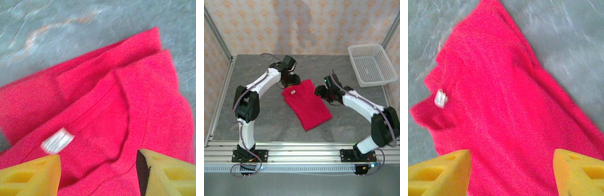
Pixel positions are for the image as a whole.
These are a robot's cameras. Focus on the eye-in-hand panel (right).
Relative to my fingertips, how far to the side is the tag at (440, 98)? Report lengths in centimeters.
Left by 10.8 centimeters.
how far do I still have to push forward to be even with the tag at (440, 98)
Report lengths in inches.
About 5.8 inches.
